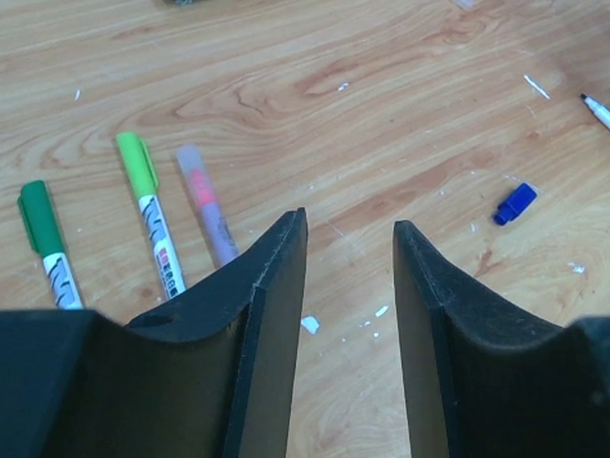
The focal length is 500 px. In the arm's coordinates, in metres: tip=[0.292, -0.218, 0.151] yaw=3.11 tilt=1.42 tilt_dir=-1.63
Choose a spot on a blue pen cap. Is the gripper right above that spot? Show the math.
Blue pen cap: pixel (517, 201)
Where the gripper would land: (291, 329)
Offset right in the image ≈ 0.136 m
Offset up in the image ≈ 0.087 m
Image right, in the arm's axes = (cos(yaw), sin(yaw)) = (cos(3.11), sin(3.11)) = (-1.000, 0.032)
Image up, in the arm's axes = (-sin(yaw), cos(yaw)) = (-0.032, -1.000)
Move = offset right · image right + offset up · image up = 0.136 · (-1.000, 0.032) + 0.087 · (-0.032, -1.000) = (-0.139, -0.083) m
Target = tip + move = (0.292, -0.218) + (-0.139, -0.083) = (0.153, -0.301) m
Length of the move = √((-0.139)² + (-0.083)²) = 0.162 m
Lined up (within 0.02 m)? 0.162 ≥ 0.02, so no
